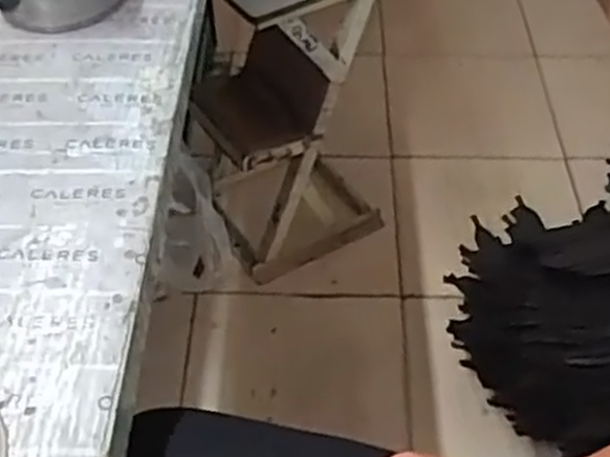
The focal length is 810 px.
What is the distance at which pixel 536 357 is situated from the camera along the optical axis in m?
1.317

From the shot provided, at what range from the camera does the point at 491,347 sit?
1365mm

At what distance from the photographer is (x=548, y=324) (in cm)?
136.5

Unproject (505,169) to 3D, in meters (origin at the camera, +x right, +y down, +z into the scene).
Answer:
(0.479, -0.142, 1.929)

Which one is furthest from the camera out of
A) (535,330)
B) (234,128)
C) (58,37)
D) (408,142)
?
(408,142)

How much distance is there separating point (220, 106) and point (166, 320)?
49.7 centimetres

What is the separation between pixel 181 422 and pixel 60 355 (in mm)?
107

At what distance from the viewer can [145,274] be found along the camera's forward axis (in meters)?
0.576

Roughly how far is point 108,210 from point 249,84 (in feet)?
3.645

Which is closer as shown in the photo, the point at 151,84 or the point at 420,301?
the point at 151,84

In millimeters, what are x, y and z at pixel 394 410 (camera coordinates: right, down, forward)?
(161, 325, 1478)

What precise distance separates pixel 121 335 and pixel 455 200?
1405 millimetres

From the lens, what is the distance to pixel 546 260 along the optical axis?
59.48 inches

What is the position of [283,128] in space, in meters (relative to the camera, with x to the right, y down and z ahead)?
(-0.048, -0.225, 1.816)

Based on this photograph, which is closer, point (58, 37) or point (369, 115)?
point (58, 37)

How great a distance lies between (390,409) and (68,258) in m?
1.006

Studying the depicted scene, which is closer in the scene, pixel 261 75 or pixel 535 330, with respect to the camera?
pixel 535 330

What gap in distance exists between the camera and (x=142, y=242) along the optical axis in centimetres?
58.6

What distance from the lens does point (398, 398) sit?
4.869 ft

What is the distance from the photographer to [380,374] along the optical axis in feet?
4.978

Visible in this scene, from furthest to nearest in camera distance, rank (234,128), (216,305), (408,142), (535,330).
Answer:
(408,142)
(234,128)
(216,305)
(535,330)

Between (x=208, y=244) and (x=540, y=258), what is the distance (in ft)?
2.202

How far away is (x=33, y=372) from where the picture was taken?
511 millimetres
